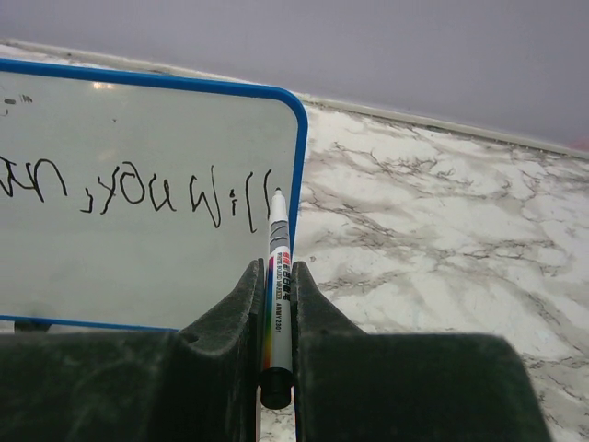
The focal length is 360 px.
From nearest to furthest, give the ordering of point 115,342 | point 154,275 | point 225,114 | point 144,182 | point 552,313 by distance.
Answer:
point 115,342 < point 225,114 < point 144,182 < point 154,275 < point 552,313

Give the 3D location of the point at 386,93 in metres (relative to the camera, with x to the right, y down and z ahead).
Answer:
(0.144, -0.211, 0.584)

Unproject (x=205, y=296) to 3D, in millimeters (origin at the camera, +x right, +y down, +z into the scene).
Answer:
(-72, 58, 285)

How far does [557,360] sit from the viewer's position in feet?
1.13

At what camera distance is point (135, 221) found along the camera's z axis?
0.24 m

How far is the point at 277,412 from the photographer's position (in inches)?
11.56

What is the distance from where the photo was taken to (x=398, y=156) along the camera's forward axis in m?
0.52

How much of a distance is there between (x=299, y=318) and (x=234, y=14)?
57.0 cm

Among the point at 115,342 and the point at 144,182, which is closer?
the point at 115,342

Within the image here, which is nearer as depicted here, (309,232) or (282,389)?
(282,389)

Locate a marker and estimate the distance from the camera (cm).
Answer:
(279,241), 16.4 cm

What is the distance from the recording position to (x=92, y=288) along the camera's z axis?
0.28 metres

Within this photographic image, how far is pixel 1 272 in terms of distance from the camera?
0.27 metres

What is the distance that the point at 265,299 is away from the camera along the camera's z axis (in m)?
0.12

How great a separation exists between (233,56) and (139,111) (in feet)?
1.44

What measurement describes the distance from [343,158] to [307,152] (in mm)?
51

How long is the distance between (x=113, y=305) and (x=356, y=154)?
36.0 centimetres

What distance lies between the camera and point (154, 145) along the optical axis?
214mm
